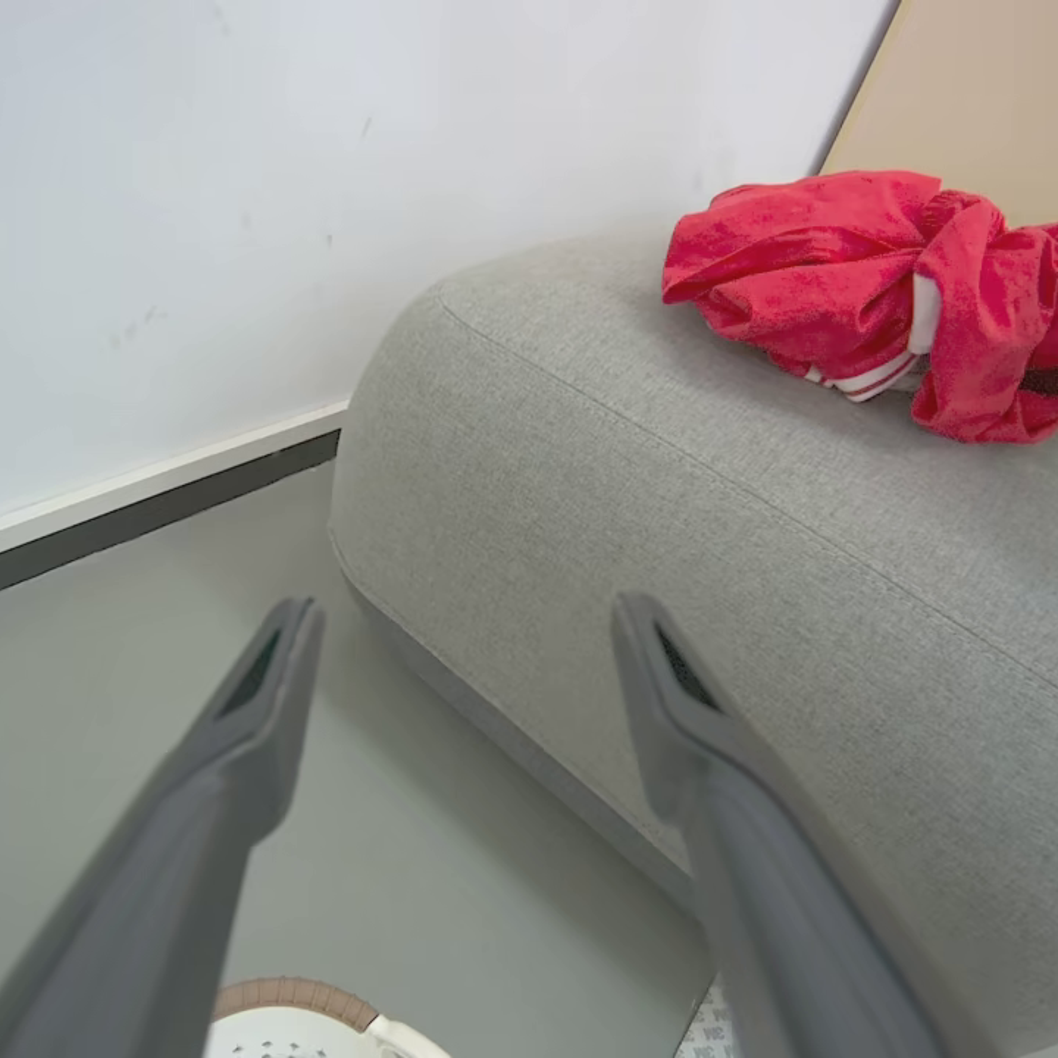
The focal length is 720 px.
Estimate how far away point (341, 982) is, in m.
0.44
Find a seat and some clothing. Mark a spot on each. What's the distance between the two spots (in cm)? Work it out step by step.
Seat: at (833, 617), depth ≈ 33.5 cm
Clothing: at (817, 287), depth ≈ 34.6 cm
Difference in the image plane ≈ 16.1 cm
Depth difference = 34.6 - 33.5 = 1.1 cm
Distance = √(difference in the image plane² + depth difference²) = √(16.1² + 1.1²) = 16.1 cm
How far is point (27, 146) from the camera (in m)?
0.43
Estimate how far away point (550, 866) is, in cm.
52.9
